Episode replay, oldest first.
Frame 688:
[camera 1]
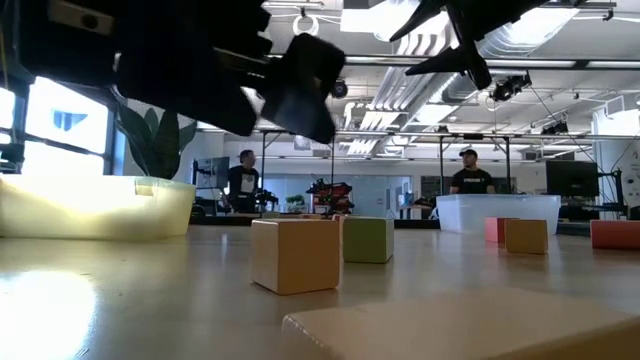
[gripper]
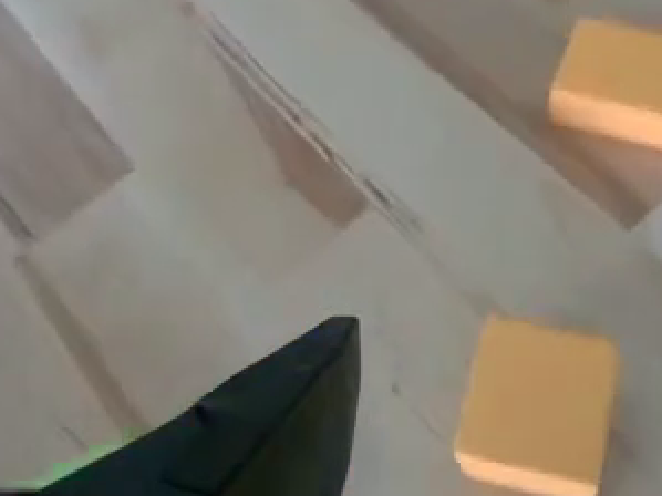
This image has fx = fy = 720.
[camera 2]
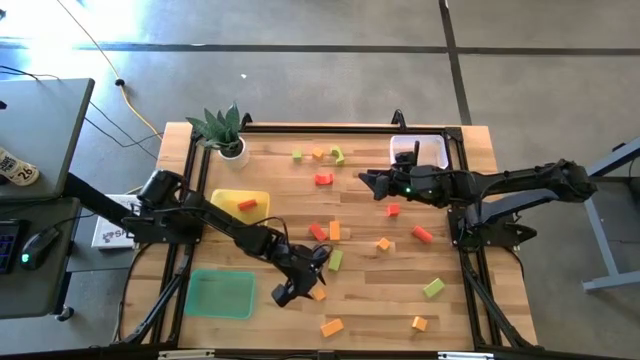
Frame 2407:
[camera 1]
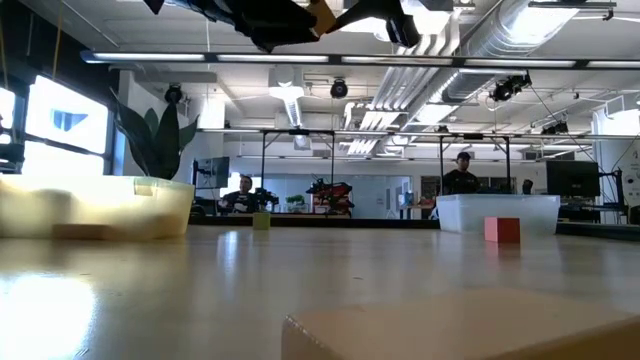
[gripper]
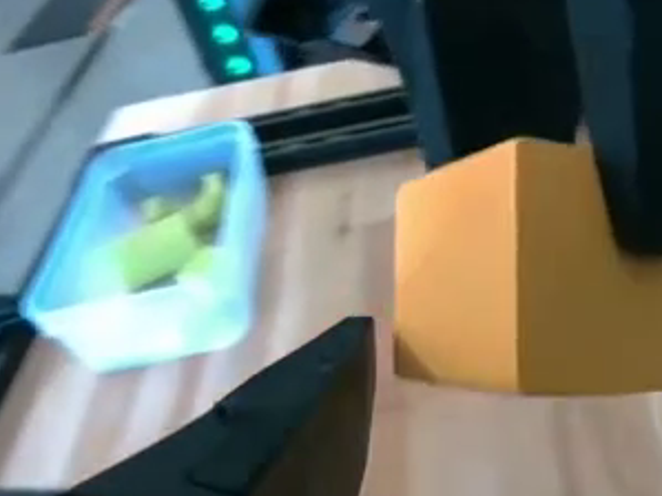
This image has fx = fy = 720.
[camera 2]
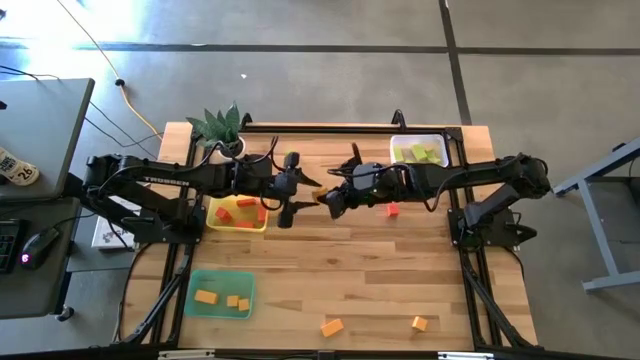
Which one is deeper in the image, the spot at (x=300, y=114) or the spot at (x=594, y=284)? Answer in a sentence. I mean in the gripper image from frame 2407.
As for the spot at (x=594, y=284) and the spot at (x=300, y=114), the farther away is the spot at (x=300, y=114).
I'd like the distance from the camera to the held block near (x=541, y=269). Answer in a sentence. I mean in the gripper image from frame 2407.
By my estimate, the held block near (x=541, y=269) is 8.2 cm from the camera.
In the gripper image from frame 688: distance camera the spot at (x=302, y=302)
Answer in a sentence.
The depth of the spot at (x=302, y=302) is 19.7 cm.
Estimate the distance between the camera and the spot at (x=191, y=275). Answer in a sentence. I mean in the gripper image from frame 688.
The picture puts the spot at (x=191, y=275) at a depth of 21.0 cm.
